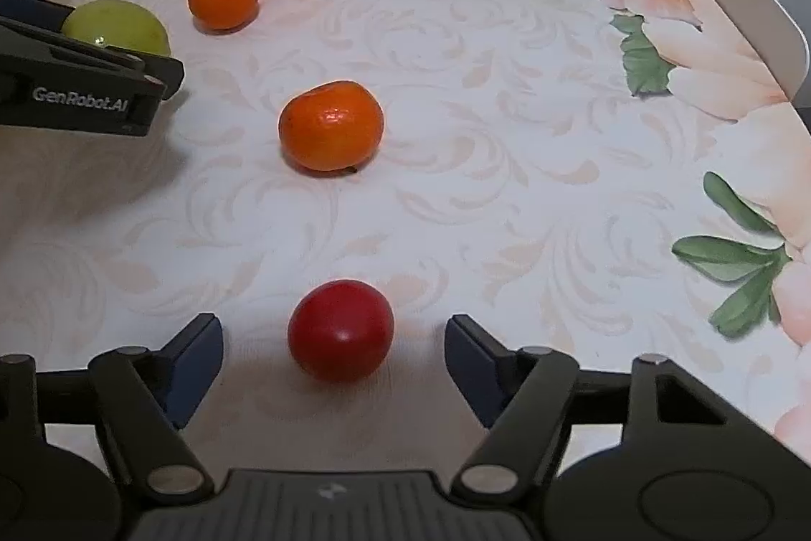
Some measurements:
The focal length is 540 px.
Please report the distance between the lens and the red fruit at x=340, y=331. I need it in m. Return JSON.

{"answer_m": 0.153}

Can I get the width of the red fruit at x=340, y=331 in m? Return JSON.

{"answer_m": 0.032}

